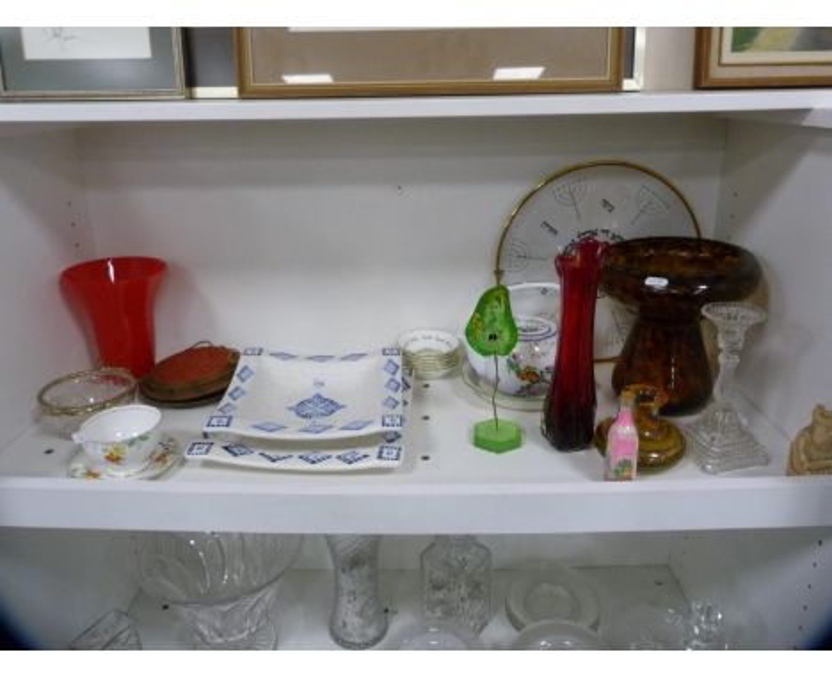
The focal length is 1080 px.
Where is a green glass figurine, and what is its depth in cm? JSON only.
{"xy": [495, 343], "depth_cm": 134.4}
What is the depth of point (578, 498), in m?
1.205
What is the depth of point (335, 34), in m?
1.276
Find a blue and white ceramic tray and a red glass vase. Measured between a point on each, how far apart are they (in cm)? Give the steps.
Blue and white ceramic tray: at (303, 455), depth ≈ 129.4 cm
Red glass vase: at (575, 349), depth ≈ 128.9 cm
Gap in the image plane ≈ 34.9 cm
Depth gap = 129.4 - 128.9 = 0.5 cm
Straight-line distance = √(gap in the image plane² + depth gap²) = √(34.9² + 0.5²) = 34.9 cm
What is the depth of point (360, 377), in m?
1.452
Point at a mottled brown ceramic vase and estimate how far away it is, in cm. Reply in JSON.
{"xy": [672, 310], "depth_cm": 133.4}
